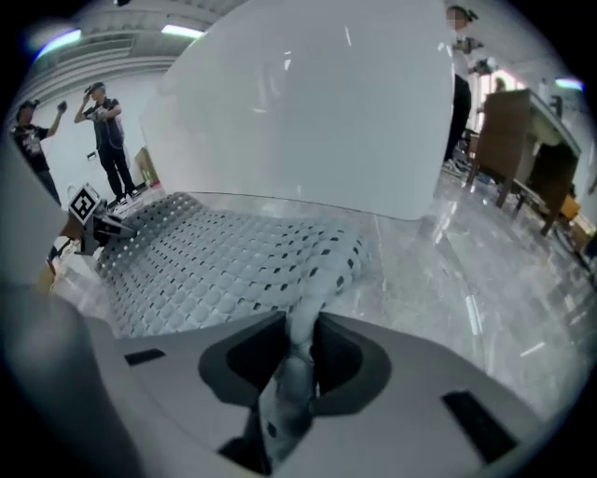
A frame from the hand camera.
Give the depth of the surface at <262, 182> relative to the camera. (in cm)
38.2 cm
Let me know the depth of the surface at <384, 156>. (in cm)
22.2 cm
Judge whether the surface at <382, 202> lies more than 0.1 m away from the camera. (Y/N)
Y
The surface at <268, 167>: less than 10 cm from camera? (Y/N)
N
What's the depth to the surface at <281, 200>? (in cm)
39.9 cm
